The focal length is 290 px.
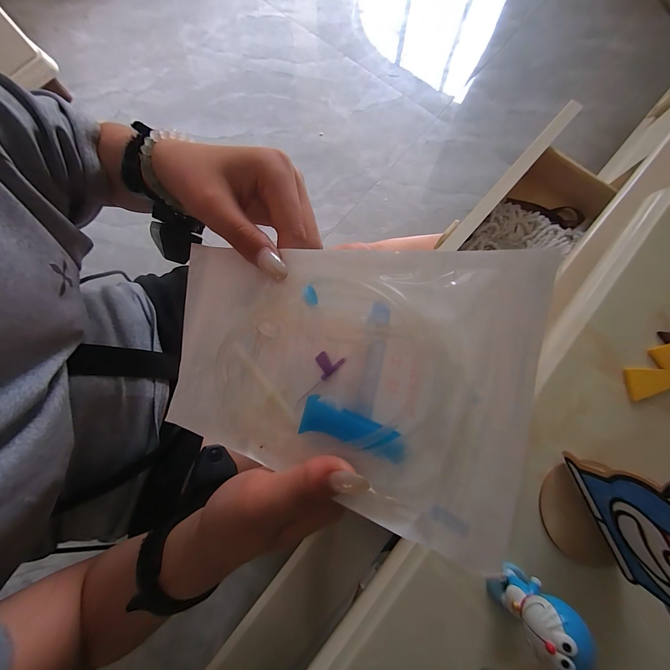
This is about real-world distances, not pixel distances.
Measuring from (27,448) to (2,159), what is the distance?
209 mm

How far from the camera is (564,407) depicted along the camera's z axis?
28.5 cm

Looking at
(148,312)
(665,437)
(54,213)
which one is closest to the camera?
(54,213)

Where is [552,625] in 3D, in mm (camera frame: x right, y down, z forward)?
(148, 197, 194)

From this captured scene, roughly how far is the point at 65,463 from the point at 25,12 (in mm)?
1774

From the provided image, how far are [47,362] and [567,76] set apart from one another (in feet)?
5.346

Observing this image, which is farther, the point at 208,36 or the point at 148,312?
the point at 208,36

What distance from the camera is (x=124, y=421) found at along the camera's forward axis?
12.00 inches

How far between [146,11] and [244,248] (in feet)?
4.916

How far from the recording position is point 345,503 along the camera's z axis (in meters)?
0.125

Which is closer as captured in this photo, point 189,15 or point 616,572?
point 616,572

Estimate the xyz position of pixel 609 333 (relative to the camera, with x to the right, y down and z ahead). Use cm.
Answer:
(28.6, -0.1, 29.7)

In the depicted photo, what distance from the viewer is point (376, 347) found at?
0.449 ft

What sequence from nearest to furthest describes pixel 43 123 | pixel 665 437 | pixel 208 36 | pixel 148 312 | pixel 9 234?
pixel 9 234 < pixel 43 123 < pixel 665 437 < pixel 148 312 < pixel 208 36

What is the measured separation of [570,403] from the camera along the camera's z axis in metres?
0.286

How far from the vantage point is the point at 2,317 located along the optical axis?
0.187m

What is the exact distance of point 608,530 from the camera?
0.250 meters

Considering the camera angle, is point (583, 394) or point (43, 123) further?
point (583, 394)

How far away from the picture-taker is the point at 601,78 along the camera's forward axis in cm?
102.2

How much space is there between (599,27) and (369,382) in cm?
178.0

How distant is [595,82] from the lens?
1016 millimetres

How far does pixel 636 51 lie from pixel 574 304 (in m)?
1.497

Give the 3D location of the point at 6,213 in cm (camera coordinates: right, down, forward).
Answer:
(-23.6, -8.7, 20.5)
